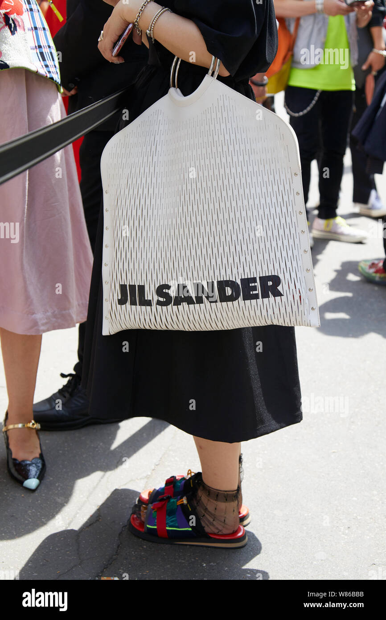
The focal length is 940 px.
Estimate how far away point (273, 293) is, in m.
1.698
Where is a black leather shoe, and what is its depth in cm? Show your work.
Location: (67, 408)
Edge pixels: (33, 411), (124, 418)
Span in the image = sqrt((124 - 33)^2 + (418 - 411)^2) = 91 px
Physical span ≈ 23.3 cm
Depth = focal length * physical span / span in the image = 940 * 23.3 / 91 = 240.7 cm
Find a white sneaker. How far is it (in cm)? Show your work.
Location: (337, 230)
Edge pixels: (312, 225), (367, 237)
Span in the image = sqrt((367 - 312)^2 + (237 - 225)^2) = 56 px
Physical span ≈ 23.5 cm
Depth = focal length * physical span / span in the image = 940 * 23.5 / 56 = 394.5 cm
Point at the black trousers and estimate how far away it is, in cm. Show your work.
Location: (90, 203)
Edge pixels: (79, 376), (96, 130)
Span in the image = sqrt((96 - 79)^2 + (376 - 130)^2) = 247 px
Physical span ≈ 62.6 cm
Depth = focal length * physical span / span in the image = 940 * 62.6 / 247 = 238.2 cm
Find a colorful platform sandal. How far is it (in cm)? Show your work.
Location: (180, 524)
Edge pixels: (132, 513), (247, 539)
Span in the image = sqrt((247 - 132)^2 + (539 - 513)^2) = 118 px
Physical span ≈ 25.3 cm
Depth = focal length * physical span / span in the image = 940 * 25.3 / 118 = 201.5 cm
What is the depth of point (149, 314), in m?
1.739
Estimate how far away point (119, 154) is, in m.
1.761
